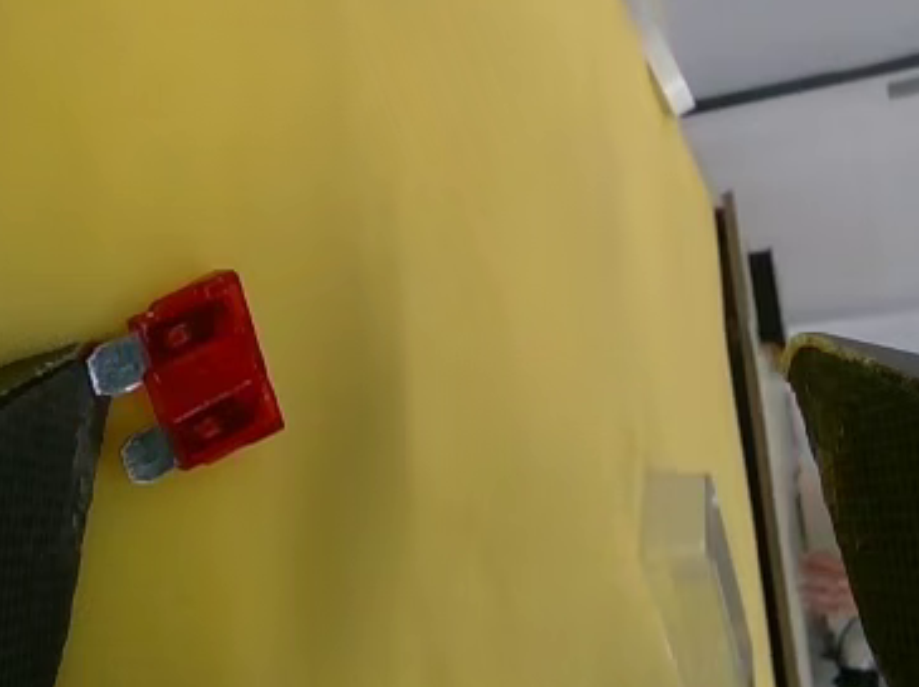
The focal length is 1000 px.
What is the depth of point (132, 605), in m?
0.10
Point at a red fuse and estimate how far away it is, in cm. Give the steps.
Position in the image: (190, 348)
Endpoints: (154, 302), (217, 459)
Size in pixels = sqrt((217 - 154)**2 + (459 - 302)**2) = 169 px
Actual size ~ 1.8 cm
Distance from the camera = focal length * actual size / size in pixels = 1000 * 1.8 / 169 = 10.7 cm
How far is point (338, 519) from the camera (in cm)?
14.2
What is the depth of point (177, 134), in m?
0.12
